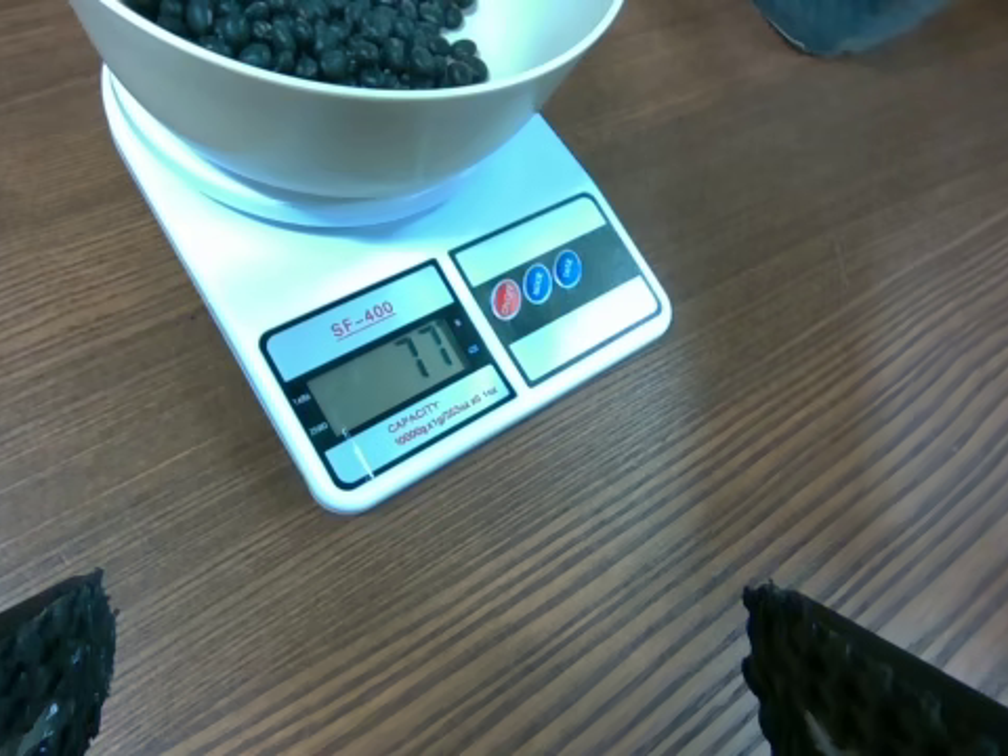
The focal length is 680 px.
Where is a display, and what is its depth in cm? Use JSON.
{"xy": [412, 360], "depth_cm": 22.4}
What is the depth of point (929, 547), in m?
0.27
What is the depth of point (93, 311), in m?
0.23
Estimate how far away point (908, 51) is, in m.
0.39
